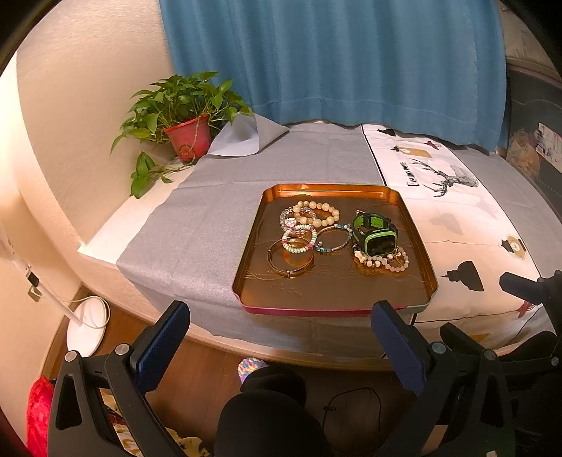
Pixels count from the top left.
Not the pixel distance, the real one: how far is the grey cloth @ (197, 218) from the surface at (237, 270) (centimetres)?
18.5cm

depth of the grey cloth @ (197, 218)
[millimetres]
401mm

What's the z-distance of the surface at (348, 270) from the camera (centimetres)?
27.0cm

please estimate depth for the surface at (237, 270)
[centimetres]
27.3cm

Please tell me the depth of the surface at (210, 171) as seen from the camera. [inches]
21.9in

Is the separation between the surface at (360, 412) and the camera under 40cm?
no

